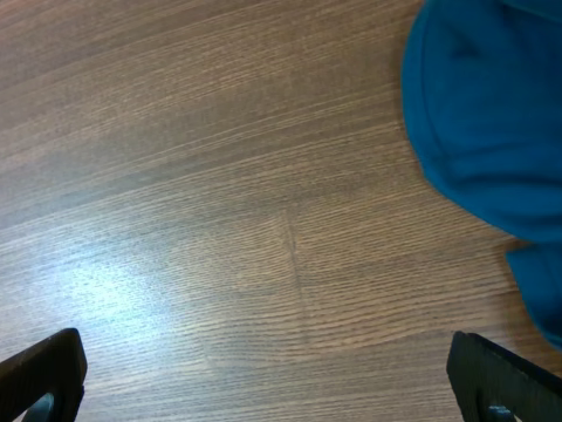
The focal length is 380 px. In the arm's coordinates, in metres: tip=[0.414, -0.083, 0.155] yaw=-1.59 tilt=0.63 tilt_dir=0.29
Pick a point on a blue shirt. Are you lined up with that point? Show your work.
Blue shirt: pixel (527, 75)
Spot straight below the gripper: (328, 302)
Offset right in the picture ≈ 0.124 m
Offset up in the picture ≈ 0.137 m
Picture right, in the arm's axes = (cos(yaw), sin(yaw)) = (cos(-1.59), sin(-1.59)) = (-0.019, -1.000)
Picture up, in the arm's axes = (-sin(yaw), cos(yaw)) = (1.000, -0.019)
Move = offset right * picture right + offset up * picture up = 0.124 * (-0.019, -1.000) + 0.137 * (1.000, -0.019) = (0.135, -0.127) m
New position = tip + move = (0.414, -0.083) + (0.135, -0.127) = (0.549, -0.210) m
Distance to move = sqrt(0.135^2 + (-0.127)^2) = 0.185 m
Lined up (within 0.02 m)? 0.185 >= 0.02, so no
